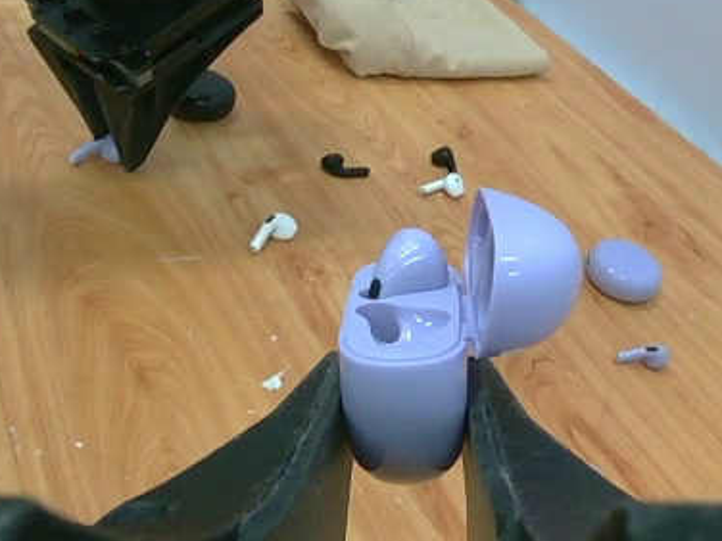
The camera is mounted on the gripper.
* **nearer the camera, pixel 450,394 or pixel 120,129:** pixel 450,394
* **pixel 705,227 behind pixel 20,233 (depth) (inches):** 6.5
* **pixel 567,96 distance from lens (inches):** 27.0
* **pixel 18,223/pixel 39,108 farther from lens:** pixel 39,108
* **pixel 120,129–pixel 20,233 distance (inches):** 2.9
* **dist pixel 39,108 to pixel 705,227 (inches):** 18.8
